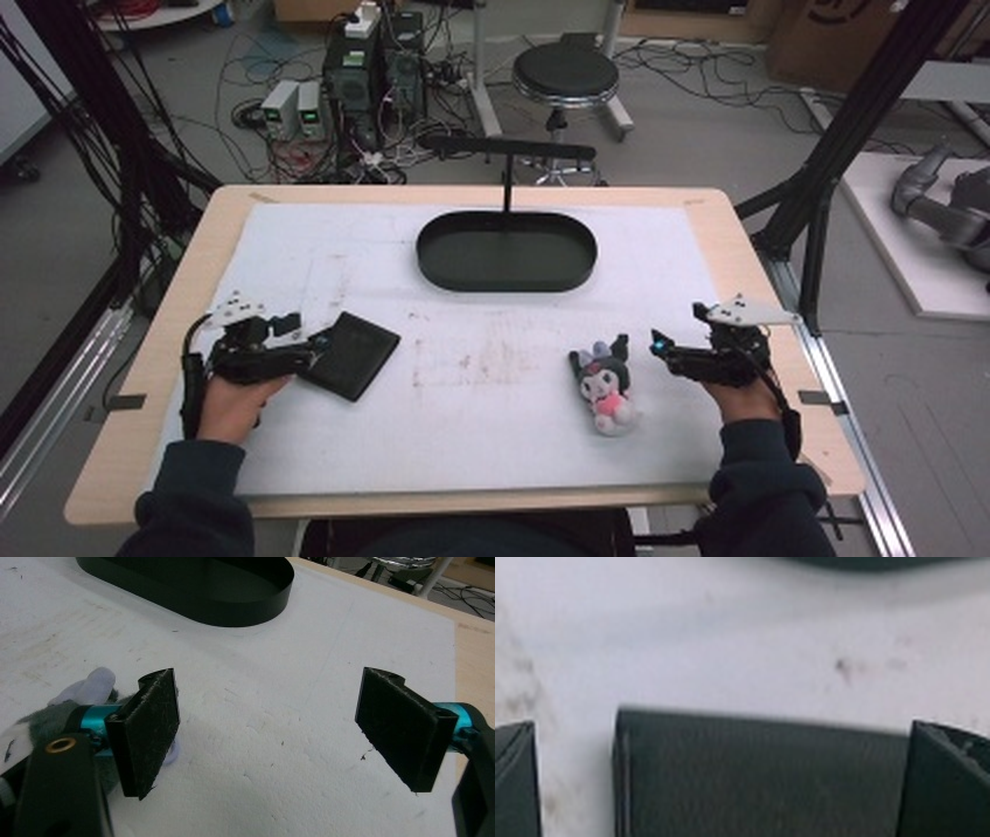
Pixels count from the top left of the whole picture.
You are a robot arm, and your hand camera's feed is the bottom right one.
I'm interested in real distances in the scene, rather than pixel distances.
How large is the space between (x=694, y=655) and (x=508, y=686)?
0.215 ft

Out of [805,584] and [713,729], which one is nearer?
[713,729]

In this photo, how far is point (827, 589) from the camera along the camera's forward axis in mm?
277

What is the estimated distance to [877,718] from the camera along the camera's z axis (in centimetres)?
22.1

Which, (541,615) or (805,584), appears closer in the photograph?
(541,615)

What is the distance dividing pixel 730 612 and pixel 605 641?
0.181 feet

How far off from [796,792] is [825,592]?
0.405ft

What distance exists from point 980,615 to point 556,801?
8.60 inches

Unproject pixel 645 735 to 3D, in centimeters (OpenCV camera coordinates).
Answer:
(-2.8, 1.1, 17.6)

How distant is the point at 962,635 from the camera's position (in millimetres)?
281

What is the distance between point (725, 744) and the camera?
0.598 feet

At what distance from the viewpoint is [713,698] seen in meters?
0.205

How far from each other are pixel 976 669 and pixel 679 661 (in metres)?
0.125

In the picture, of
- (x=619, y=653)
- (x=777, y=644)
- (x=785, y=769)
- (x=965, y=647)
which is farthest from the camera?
(x=965, y=647)

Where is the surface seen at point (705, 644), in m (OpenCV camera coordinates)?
(-0.014, -0.019, 0.224)

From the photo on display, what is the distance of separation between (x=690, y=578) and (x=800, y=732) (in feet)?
0.304

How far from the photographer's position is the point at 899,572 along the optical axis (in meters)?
0.305

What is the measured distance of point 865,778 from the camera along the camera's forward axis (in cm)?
18.8

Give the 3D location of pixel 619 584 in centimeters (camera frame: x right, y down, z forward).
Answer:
(-4.7, -4.3, 23.8)

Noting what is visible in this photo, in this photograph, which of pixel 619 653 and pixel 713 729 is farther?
pixel 619 653

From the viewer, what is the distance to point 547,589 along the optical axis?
0.222 metres

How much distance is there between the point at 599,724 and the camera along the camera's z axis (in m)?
0.182

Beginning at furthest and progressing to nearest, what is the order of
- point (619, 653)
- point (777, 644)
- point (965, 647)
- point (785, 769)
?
point (965, 647), point (777, 644), point (619, 653), point (785, 769)
